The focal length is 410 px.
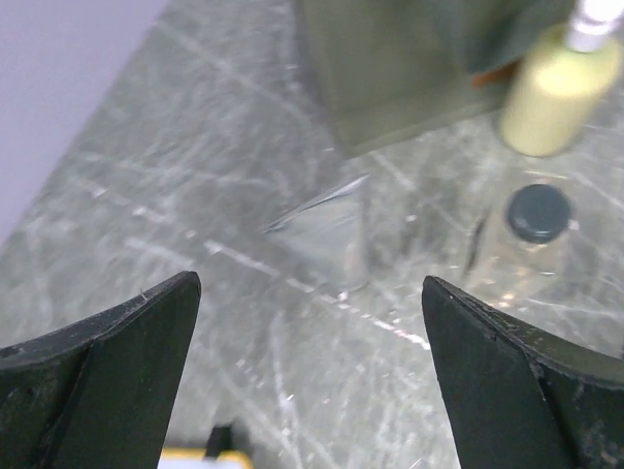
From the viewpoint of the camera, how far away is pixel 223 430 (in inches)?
15.10

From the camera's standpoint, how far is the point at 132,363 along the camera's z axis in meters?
0.097

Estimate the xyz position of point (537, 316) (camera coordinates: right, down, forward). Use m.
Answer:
(0.217, 0.079, 0.385)

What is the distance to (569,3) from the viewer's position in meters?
0.363

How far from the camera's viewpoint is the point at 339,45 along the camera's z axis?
325 millimetres

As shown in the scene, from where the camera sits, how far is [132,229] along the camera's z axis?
50.9 centimetres

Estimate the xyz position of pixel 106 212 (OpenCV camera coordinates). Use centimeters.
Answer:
(-26.8, -2.9, 52.5)

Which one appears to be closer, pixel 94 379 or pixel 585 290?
pixel 94 379

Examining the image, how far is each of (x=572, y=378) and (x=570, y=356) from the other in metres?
0.017

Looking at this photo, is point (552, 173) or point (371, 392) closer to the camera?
point (371, 392)

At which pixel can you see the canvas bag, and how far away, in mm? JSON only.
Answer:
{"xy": [397, 65], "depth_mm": 367}

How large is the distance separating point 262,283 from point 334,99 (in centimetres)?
21.0

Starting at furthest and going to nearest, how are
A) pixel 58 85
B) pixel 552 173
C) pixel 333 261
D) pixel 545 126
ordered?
pixel 58 85 → pixel 552 173 → pixel 545 126 → pixel 333 261

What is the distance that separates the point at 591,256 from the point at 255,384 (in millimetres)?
360

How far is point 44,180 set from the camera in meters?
0.562

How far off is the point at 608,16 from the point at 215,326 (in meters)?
0.444

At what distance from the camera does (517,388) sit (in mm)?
79

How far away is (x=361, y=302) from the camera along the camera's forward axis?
42.4 cm
